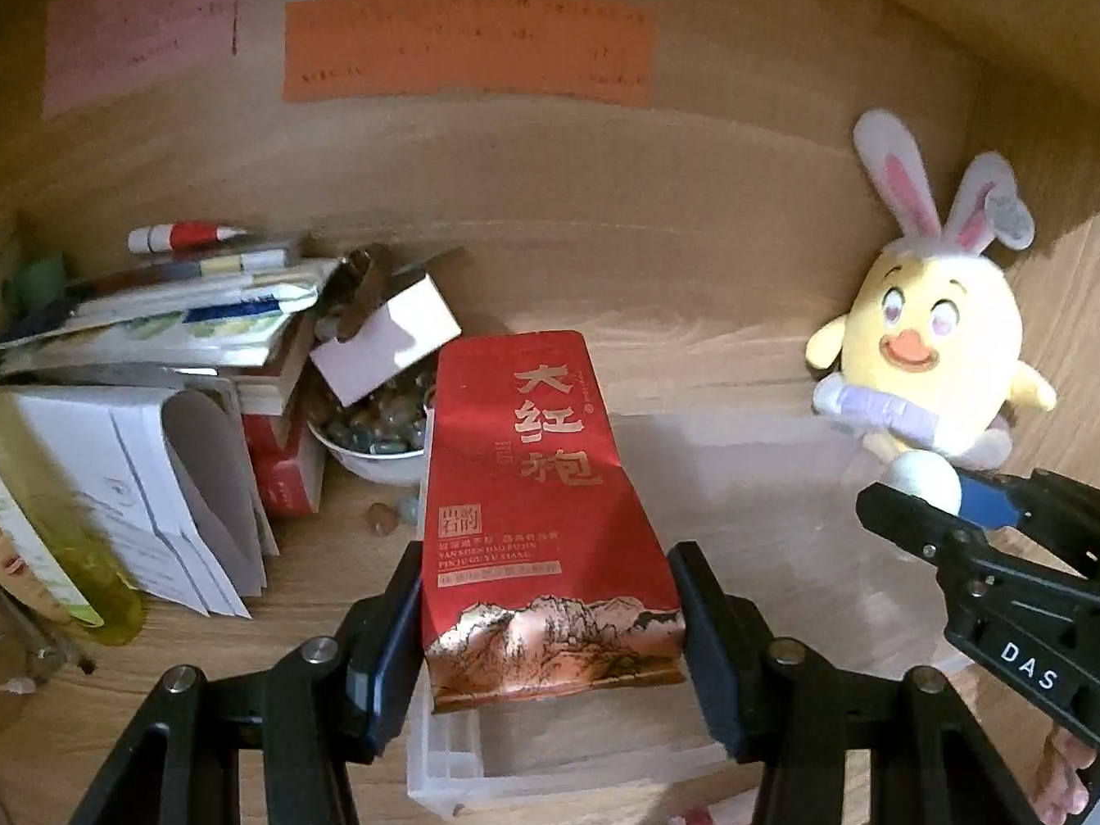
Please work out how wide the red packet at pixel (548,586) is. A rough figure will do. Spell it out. five centimetres
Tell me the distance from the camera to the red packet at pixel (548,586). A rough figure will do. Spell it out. ten centimetres
